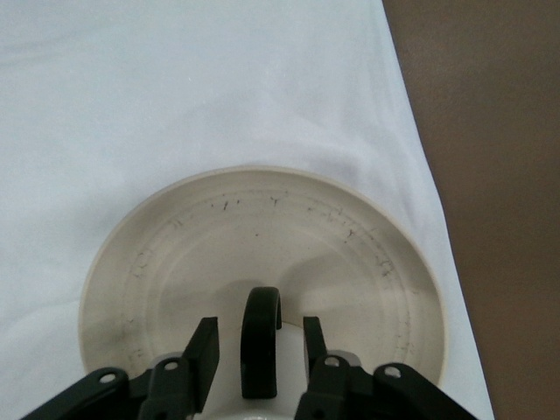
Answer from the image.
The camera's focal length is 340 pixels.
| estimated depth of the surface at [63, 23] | 20 cm |
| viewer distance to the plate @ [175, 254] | 22 cm |
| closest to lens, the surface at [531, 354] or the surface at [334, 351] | the surface at [334, 351] |
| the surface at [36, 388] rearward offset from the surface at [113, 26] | 5 cm |
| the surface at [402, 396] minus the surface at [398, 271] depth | -12 cm |
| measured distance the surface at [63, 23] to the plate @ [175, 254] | 16 cm |
